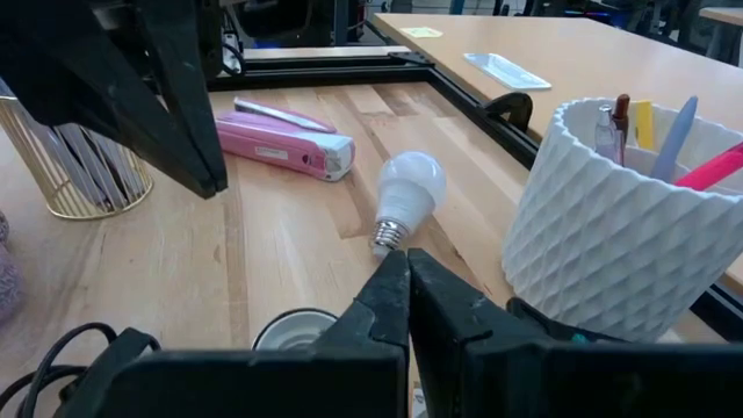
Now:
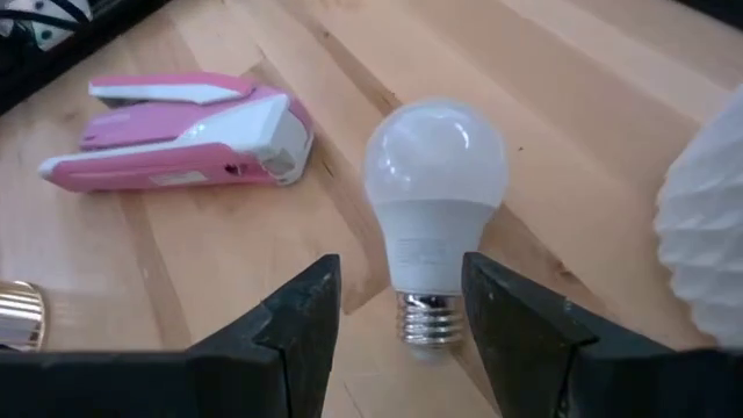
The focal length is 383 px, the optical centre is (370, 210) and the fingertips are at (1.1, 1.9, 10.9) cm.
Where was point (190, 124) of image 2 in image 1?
[293, 131]
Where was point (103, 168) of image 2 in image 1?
[232, 132]
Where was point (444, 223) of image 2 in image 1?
[412, 195]
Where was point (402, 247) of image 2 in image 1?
[390, 201]
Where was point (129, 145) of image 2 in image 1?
[253, 127]
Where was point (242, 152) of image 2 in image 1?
[321, 149]
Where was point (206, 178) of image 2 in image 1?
[287, 158]
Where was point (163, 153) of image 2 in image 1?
[274, 136]
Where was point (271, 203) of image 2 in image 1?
[314, 186]
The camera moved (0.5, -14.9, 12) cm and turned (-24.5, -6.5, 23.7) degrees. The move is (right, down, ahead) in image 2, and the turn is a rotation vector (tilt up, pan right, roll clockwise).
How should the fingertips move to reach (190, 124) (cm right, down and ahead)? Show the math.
In image 1: (293, 131)
Lens distortion: small
Without the rotation = (293, 131) rotated by (24.5, 6.5, -23.7) degrees = (261, -21)
Disparity in y = -21 − 124 = -145 px
Pixels from centre = -21 − 210 = -231 px
Depth = (focal length × move down − pixels from centre × move ahead) ÷ disparity = (383 × (-14.9) − (-231) × 12) ÷ (-145) = (-5706.7 − (-2772)) ÷ (-145) = -2934.7 ÷ (-145) = 20.2 cm
Right of the camera = (x − centre x) × depth ÷ focal length = (190 − 370) × 20.2 ÷ 383 = -9.5 cm
Down from the camera = (y − centre y) × depth ÷ focal length = (124 − 210) × 20.2 ÷ 383 = -4.5 cm
From the fingertips = (right, down, depth) − fingertips = (-9.5, -4.5, 20.2) − (1.1, 1.9, 10.9) = (-10.6, -6.4, 9.3) cm
Between the fingers? no
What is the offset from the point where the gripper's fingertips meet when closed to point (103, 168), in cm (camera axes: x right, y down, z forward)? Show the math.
In image 1: (232, 132)
Lens distortion: small
Without the rotation = (232, 132) rotated by (24.5, 6.5, -23.7) degrees = (203, 13)
Disparity in y = 13 − 168 = -155 px
Pixels from centre = 13 − 210 = -197 px
Depth = (focal length × move down − pixels from centre × move ahead) ÷ disparity = (383 × (-14.9) − (-197) × 12) ÷ (-155) = (-5706.7 − (-2364)) ÷ (-155) = -3342.7 ÷ (-155) = 21.6 cm
Right of the camera ≈ -15.2 cm
Down from the camera ≈ -2.3 cm
From the fingertips = (right, down, depth) − fingertips = (-15.2, -2.3, 21.6) − (1.1, 1.9, 10.9) = (-16.3, -4.2, 10.7) cm
Between the fingers? no
